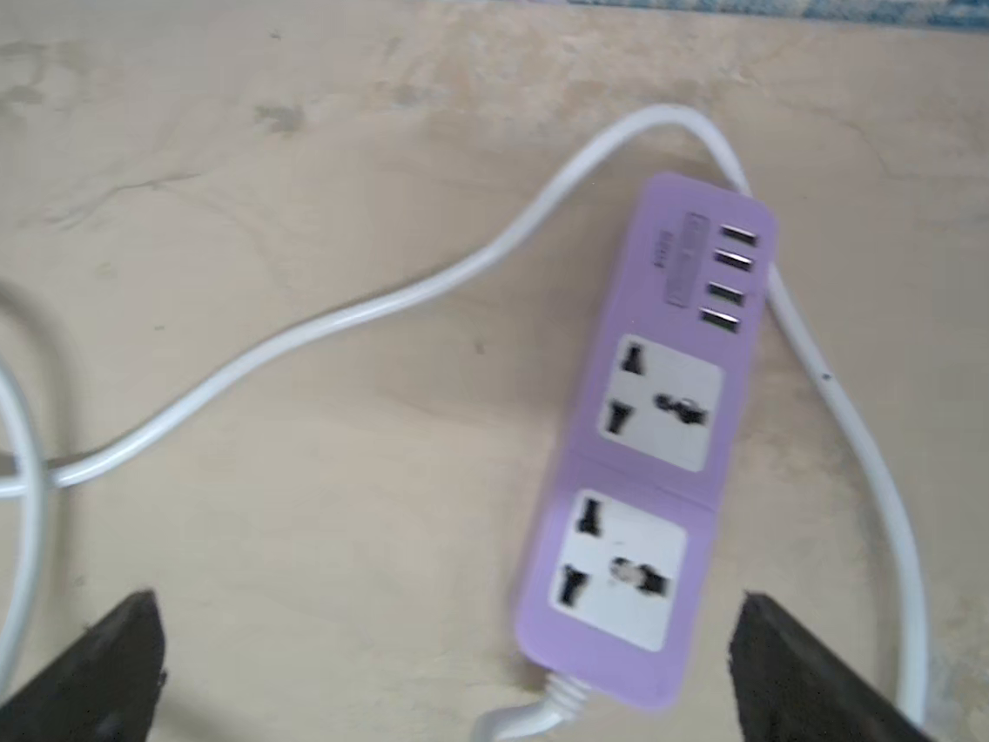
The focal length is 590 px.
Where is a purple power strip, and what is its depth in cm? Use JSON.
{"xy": [624, 536], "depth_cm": 17.9}
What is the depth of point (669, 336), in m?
0.20
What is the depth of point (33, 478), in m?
0.21
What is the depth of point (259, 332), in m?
0.23
